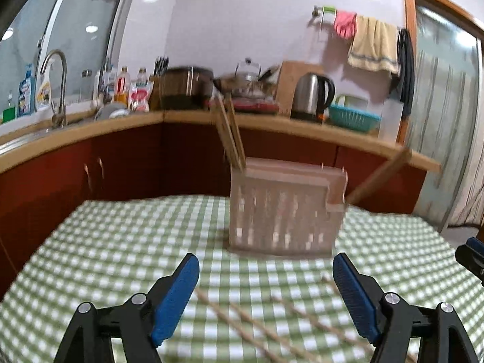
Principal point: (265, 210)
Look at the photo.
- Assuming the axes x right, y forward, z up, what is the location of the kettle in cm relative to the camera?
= (20.3, 78.6, 47.4)
